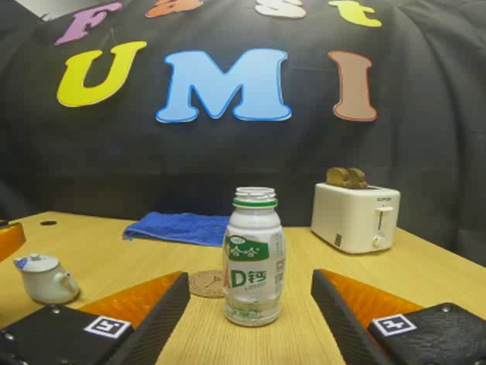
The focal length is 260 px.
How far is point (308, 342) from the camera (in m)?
0.213
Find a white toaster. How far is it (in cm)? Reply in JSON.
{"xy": [356, 213], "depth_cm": 43.0}
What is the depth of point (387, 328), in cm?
7.3
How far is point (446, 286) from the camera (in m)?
0.284
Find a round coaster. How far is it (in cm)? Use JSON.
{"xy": [207, 279], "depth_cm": 36.1}
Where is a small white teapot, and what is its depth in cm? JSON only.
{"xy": [49, 283], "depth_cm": 22.6}
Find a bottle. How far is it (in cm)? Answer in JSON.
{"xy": [252, 238], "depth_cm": 21.7}
